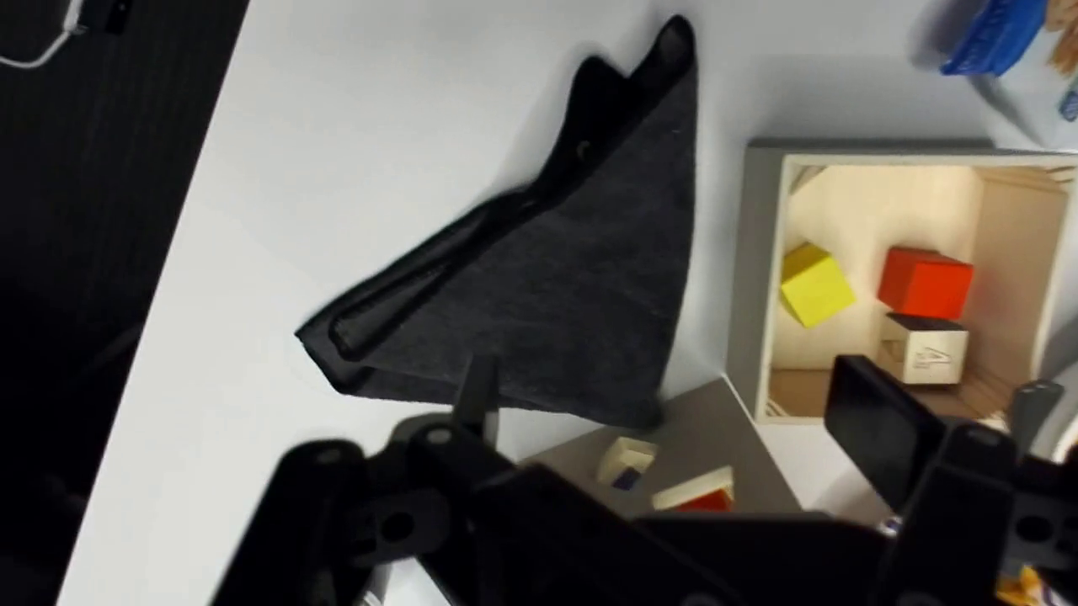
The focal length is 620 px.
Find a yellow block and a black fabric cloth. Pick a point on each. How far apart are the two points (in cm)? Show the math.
Yellow block: pixel (818, 293), depth: about 31.7 cm
Black fabric cloth: pixel (556, 297), depth: about 33.3 cm
Offset in the image plane: about 13.4 cm
Depth offset = 33.3 - 31.7 = 1.6 cm
Distance = sqrt(offset in the image plane^2 + depth offset^2) = sqrt(13.4^2 + 1.6^2) = 13.5 cm
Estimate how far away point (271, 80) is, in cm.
33.0
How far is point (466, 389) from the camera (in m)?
0.135
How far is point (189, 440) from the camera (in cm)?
39.8
